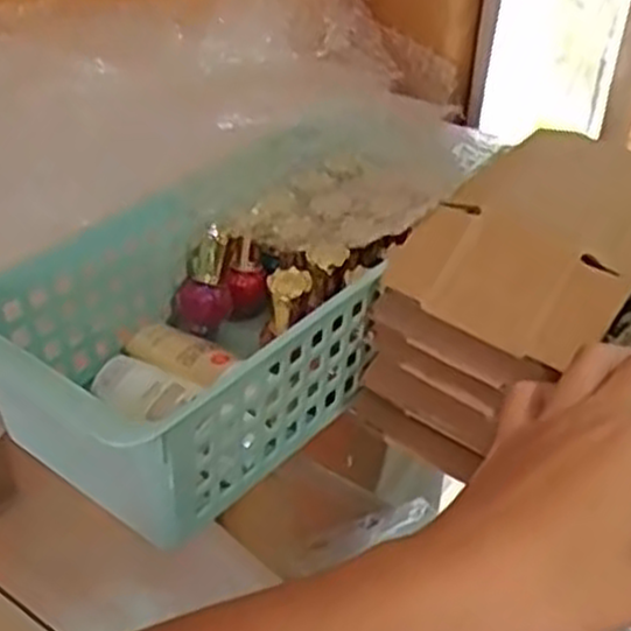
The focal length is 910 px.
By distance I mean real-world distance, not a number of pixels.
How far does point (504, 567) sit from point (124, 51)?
42.2cm

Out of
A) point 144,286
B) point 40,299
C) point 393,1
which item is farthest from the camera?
point 393,1

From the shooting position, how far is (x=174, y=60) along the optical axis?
59.6 cm

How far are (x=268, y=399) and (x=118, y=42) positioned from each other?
0.957 ft

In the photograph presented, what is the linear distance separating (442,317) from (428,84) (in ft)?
0.867

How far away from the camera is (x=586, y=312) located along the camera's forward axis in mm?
383

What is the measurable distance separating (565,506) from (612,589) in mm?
29

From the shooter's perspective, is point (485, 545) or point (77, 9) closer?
point (485, 545)

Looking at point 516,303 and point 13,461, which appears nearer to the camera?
point 516,303

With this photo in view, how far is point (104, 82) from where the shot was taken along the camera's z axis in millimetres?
563

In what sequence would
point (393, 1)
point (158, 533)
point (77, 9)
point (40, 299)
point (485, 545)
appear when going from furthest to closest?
point (393, 1)
point (77, 9)
point (40, 299)
point (158, 533)
point (485, 545)

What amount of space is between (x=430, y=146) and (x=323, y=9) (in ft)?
0.587

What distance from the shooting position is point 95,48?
56.5 centimetres

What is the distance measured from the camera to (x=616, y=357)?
1.129 feet

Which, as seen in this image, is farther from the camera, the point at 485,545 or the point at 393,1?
the point at 393,1

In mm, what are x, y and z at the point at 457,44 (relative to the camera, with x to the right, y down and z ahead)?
(93, -178, 625)

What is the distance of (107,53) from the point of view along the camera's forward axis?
0.571 metres

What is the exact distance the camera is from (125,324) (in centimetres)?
48.5

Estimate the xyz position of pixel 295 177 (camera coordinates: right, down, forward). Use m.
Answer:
(-0.012, -0.078, 0.530)

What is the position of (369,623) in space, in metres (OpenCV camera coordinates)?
(0.017, 0.095, 0.276)

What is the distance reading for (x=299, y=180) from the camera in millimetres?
530

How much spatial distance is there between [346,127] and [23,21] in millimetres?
202

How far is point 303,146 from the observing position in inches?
21.11
